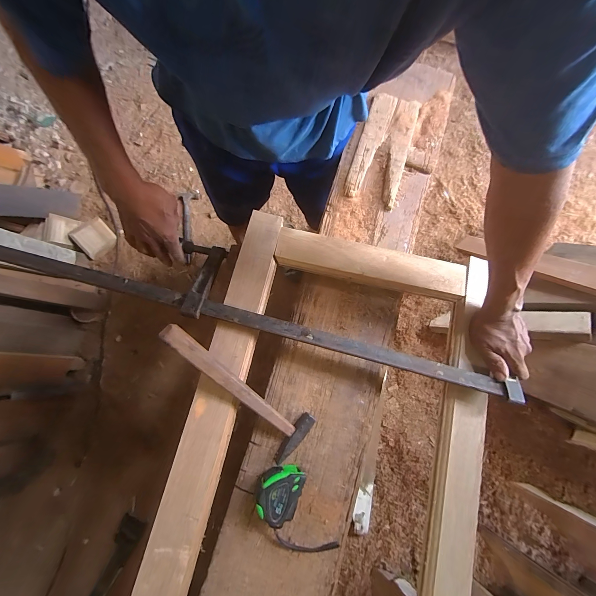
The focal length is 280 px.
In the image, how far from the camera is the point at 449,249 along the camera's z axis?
1211mm

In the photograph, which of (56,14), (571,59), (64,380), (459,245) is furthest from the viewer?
(459,245)

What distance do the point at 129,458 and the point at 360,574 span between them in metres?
0.877

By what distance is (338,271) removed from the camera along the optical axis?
51.5 cm

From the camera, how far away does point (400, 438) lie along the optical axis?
0.946 m

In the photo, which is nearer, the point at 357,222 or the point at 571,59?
the point at 571,59

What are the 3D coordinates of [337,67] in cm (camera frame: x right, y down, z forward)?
(4.1, -24.3, 29.3)

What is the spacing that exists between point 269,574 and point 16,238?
4.027ft

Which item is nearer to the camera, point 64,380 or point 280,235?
point 280,235

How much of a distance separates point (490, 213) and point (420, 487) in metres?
0.859

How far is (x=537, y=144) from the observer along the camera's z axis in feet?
0.887

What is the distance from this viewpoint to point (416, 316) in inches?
43.16

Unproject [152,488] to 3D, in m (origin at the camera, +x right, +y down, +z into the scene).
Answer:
(-0.543, 0.708, 1.035)

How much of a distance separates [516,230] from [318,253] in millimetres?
292

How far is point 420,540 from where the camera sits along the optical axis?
817 mm

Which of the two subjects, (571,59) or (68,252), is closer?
(571,59)

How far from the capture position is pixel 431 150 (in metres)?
0.607

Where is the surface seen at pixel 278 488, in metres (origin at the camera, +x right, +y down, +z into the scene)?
(-0.029, 0.288, 0.422)

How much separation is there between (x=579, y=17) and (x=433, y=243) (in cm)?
114.8

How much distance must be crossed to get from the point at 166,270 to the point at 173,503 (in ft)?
3.240

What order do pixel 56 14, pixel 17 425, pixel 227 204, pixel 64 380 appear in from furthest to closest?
pixel 64 380, pixel 17 425, pixel 227 204, pixel 56 14

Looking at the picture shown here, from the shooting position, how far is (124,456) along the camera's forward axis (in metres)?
1.049

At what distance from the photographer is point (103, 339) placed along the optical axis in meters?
1.117
